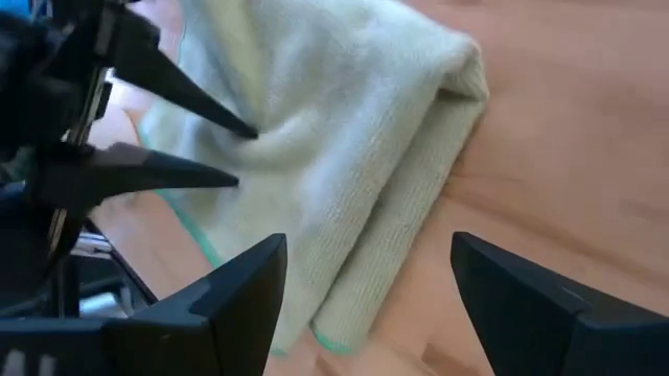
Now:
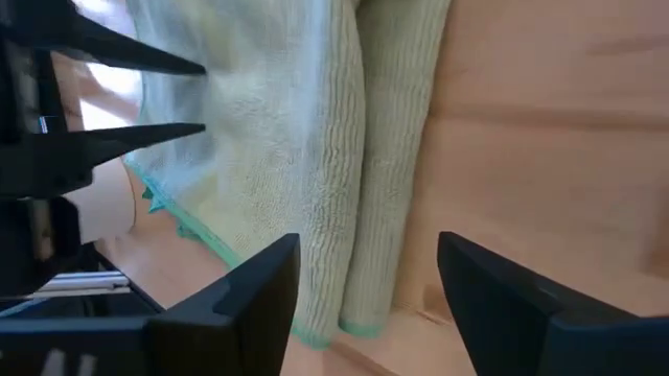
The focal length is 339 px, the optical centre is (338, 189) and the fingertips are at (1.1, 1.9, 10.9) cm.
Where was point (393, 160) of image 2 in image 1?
[403, 220]
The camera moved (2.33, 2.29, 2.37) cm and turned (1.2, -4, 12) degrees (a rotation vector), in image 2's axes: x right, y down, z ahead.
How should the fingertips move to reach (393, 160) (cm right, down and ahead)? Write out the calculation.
Match in image 1: (403, 220)
Lens distortion: small
Corrected for the turn = (403, 220) rotated by (-1.2, 4, -12) degrees = (434, 211)
Shift in y = 211 − 160 = 51 px
Pixels from centre = 211 − 189 = 22 px
Depth = (focal length × move down − pixels from centre × move ahead) / shift = (339 × 2.29 − 22 × 2.37) / 51 = (776.31 − 52.14) / 51 = 724.17 / 51 = 14.2 cm
Right of the camera = (x − centre x) × depth / focal length = (393 − 338) × 14.2 / 339 = 2.3 cm
Down from the camera = (y − centre y) × depth / focal length = (160 − 189) × 14.2 / 339 = -1.2 cm
Offset = (right, down, depth) − fingertips = (2.3, -1.2, 14.2) − (1.1, 1.9, 10.9) = (1.2, -3.1, 3.3) cm
Would the fingertips close on that exact spot? no
